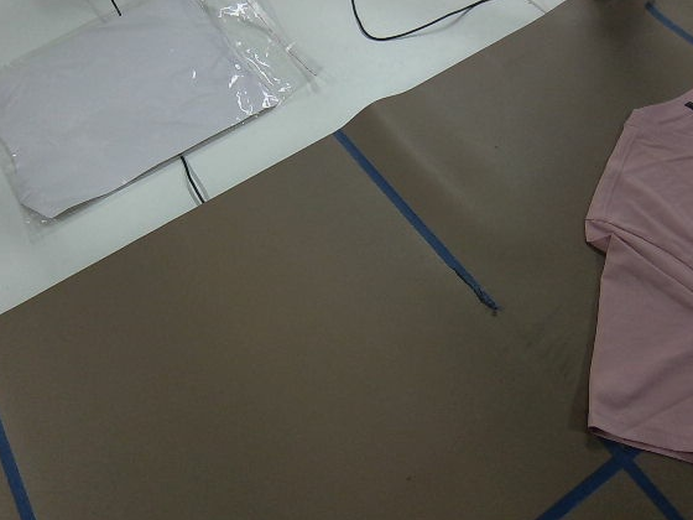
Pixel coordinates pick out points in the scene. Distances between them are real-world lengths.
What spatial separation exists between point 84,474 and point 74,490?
13 mm

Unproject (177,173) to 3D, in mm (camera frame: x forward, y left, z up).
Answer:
(724, 212, 108)

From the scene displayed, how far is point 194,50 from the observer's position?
2.689 ft

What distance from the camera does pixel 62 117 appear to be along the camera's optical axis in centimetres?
77.3

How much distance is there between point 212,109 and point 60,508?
510 mm

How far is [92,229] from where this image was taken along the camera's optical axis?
2.270ft

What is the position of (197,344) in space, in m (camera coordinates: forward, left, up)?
(0.503, 0.130, -0.074)

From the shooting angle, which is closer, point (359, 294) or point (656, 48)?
point (359, 294)

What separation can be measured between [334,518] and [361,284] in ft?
0.639

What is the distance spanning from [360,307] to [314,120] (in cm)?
33.7

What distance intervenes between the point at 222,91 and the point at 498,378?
1.764ft

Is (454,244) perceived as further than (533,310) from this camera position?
Yes

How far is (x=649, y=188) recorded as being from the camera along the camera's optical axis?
21.73 inches

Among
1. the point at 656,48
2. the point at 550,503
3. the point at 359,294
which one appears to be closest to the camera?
the point at 550,503

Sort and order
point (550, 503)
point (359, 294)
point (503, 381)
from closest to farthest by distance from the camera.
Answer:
1. point (550, 503)
2. point (503, 381)
3. point (359, 294)

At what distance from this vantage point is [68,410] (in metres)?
0.481

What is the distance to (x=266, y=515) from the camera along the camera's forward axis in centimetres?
43.4

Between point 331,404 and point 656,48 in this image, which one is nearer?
point 331,404

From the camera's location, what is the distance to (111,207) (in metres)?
0.705

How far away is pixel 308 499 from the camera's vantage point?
0.438m

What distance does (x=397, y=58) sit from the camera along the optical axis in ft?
2.628

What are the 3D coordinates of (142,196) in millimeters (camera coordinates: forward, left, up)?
(710, 251, 79)

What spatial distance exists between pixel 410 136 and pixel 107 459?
1.347ft
